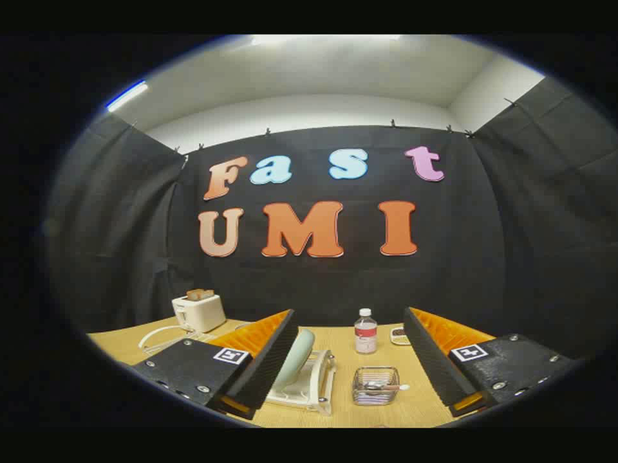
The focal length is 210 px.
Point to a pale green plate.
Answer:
(298, 359)

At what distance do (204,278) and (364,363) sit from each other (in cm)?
83.8

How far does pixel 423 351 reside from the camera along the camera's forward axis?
8.1cm

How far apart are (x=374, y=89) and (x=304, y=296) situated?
1.583m

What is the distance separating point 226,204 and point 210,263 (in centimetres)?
32.6

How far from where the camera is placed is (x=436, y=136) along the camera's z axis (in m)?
0.828

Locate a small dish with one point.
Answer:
(399,335)

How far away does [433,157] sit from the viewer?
81.1 cm

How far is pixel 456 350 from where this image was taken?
2.29 inches

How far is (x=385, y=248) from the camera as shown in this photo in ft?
2.540

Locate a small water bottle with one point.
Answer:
[365,331]

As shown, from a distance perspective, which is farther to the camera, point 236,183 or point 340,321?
point 236,183

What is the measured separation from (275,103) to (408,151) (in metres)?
0.942

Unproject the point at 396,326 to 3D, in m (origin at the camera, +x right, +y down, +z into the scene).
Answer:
(0.323, 0.422, 0.684)

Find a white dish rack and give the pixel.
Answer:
(312, 386)

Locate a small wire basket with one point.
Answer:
(375, 385)

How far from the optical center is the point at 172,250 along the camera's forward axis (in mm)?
956

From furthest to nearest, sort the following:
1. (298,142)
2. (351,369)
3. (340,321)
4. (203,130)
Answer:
(203,130)
(298,142)
(340,321)
(351,369)

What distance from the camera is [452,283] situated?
27.26 inches

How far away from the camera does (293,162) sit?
3.020 ft

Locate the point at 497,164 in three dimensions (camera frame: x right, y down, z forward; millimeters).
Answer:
(885, -401, 663)

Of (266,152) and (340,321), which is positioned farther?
(266,152)

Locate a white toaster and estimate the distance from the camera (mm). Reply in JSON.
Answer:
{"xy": [199, 311], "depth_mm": 610}
